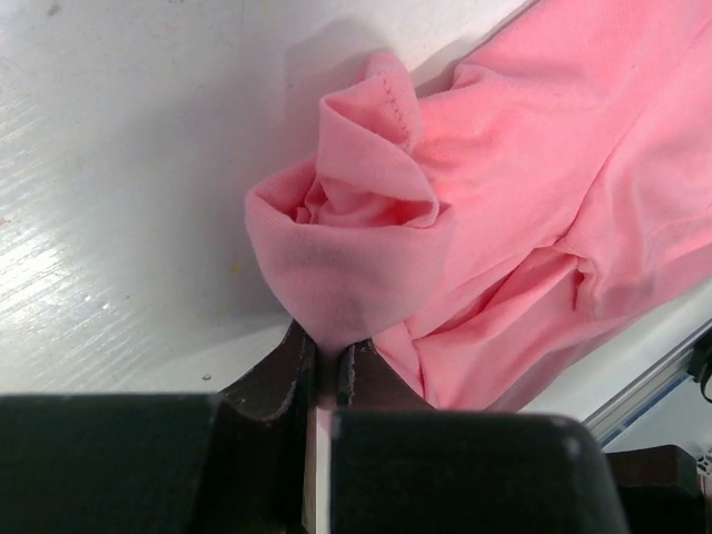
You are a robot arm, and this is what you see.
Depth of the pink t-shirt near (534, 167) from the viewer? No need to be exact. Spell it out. Sixteen centimetres.
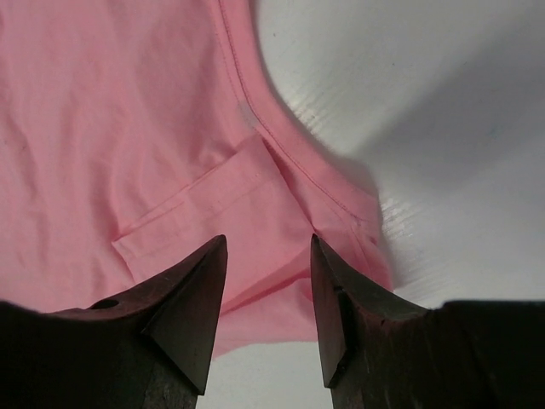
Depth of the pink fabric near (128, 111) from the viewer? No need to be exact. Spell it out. Twenty-three centimetres.
